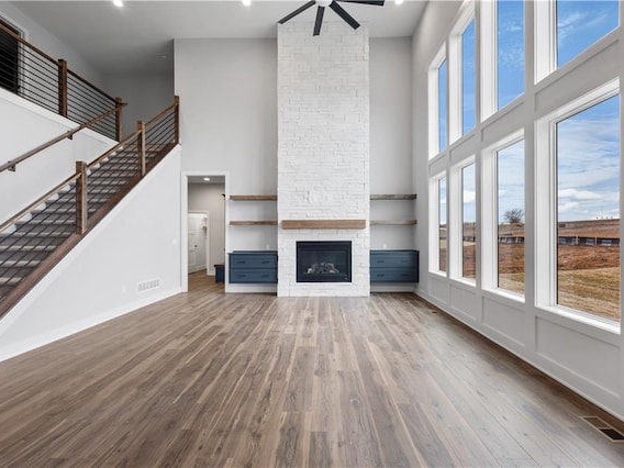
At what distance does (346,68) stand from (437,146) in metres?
2.49

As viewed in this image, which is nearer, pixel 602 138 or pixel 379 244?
pixel 602 138

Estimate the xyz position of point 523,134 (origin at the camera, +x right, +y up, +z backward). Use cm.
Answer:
(210, 99, -311)

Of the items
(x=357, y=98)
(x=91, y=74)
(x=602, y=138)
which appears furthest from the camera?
(x=91, y=74)

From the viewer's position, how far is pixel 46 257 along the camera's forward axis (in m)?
4.08

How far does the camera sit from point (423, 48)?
19.8ft

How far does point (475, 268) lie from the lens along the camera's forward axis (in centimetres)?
407

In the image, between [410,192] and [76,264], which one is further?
[410,192]

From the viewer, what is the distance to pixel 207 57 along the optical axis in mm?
7043

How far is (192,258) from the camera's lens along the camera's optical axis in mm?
10172

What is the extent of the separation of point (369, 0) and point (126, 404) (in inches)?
206

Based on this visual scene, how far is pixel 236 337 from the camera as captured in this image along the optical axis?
369cm

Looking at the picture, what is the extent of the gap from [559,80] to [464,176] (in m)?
2.25

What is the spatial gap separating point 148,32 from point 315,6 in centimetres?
366

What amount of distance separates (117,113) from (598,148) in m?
8.17

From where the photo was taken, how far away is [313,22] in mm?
6479

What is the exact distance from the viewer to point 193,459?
1654 millimetres

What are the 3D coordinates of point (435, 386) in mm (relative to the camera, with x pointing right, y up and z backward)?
(946, -1159, -2413)

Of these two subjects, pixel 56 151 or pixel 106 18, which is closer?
pixel 56 151

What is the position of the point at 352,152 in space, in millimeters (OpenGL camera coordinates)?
(820, 1650, -6439)

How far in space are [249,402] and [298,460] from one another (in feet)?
2.24

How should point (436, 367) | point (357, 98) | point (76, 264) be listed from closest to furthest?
point (436, 367)
point (76, 264)
point (357, 98)

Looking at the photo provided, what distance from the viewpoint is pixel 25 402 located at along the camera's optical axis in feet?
7.58
